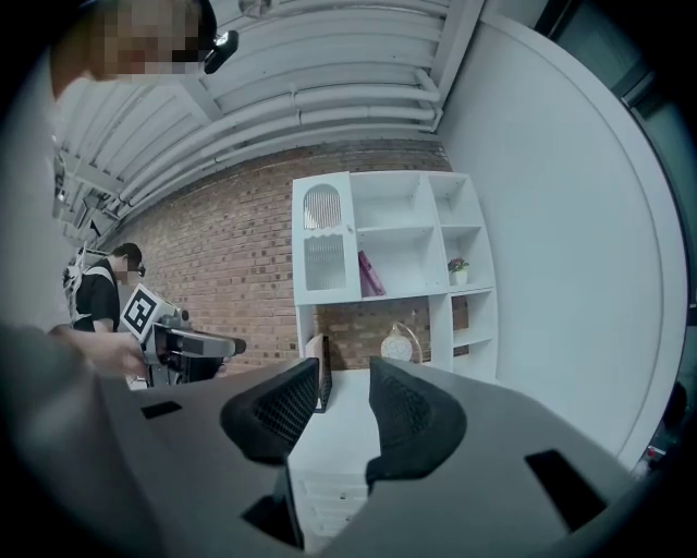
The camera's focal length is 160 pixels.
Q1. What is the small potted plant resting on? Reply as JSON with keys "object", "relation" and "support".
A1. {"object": "small potted plant", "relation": "on", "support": "white shelf"}

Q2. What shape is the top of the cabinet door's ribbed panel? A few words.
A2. A rounded arch

Q3. Check which of the spot at pixel x=222, y=332 and the spot at pixel x=423, y=385 is farther from the camera.
A3. the spot at pixel x=222, y=332

Q4. How much is the distance from the spot near x=401, y=347 to the spot at pixel x=259, y=328, in meters?
A4. 0.928 meters

Q5. I'd like the distance from the camera to the spot near x=401, y=347. Report lengths in meters.
A5. 0.607 meters

Q6. the spot at pixel x=364, y=402 further than 0.36 meters from cam
A6. yes

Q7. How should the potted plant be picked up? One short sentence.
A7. Grip it gently by the pot and keep it upright, without squeezing the leaves.

